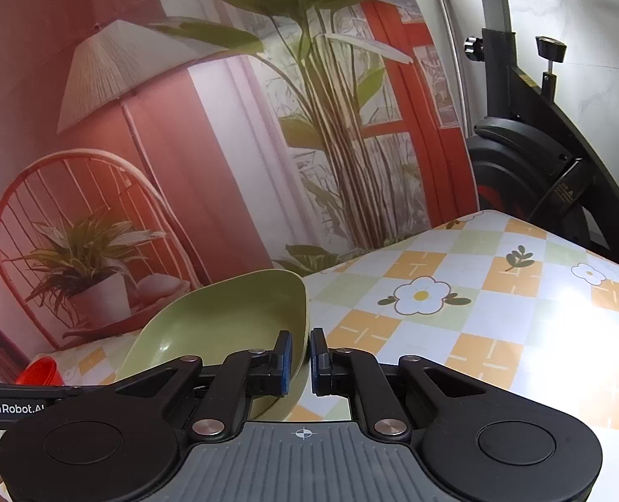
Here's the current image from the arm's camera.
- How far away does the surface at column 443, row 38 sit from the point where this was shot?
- 698 millimetres
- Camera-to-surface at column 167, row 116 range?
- 389 millimetres
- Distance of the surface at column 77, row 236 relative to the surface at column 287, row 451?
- 547 millimetres
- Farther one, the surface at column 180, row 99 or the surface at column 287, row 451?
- the surface at column 180, row 99
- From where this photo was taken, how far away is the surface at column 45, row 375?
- 302 millimetres
